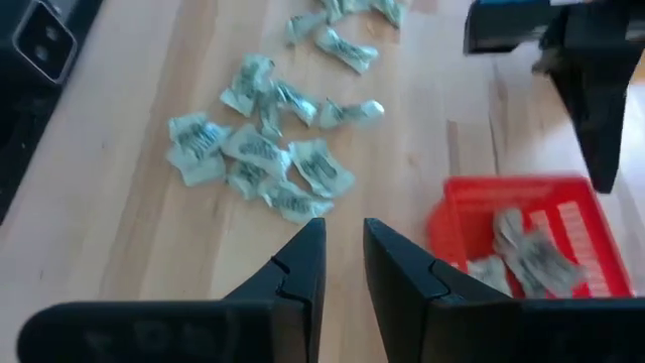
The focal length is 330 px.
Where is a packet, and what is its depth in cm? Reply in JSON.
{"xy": [357, 55], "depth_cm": 29.6}
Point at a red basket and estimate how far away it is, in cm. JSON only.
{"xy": [556, 202], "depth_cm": 24.3}
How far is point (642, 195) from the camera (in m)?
0.302
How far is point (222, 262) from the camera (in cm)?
22.5
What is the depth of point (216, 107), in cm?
26.5
